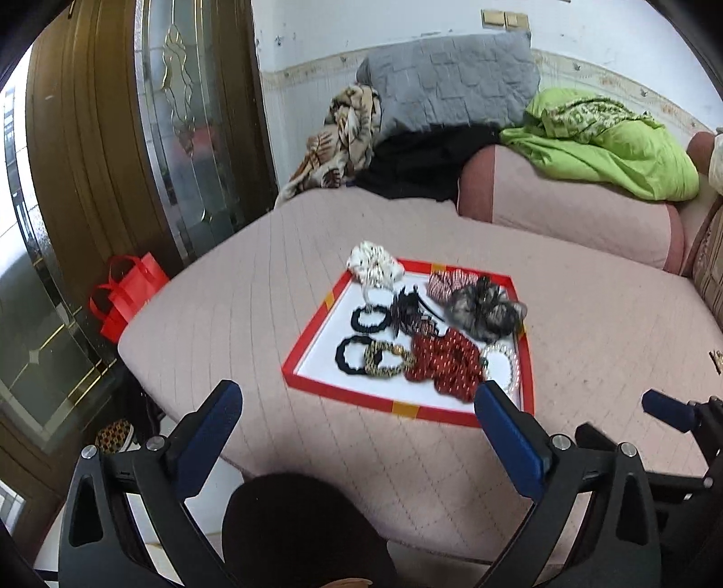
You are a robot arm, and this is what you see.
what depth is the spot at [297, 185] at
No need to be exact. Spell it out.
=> nine hundred four millimetres
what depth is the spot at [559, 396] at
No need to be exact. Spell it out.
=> two hundred forty-nine millimetres
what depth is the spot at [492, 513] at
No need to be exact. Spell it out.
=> one hundred seventy-three millimetres
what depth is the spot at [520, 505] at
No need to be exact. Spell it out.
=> one hundred seventy millimetres
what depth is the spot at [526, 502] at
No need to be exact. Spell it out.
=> one hundred seventy millimetres
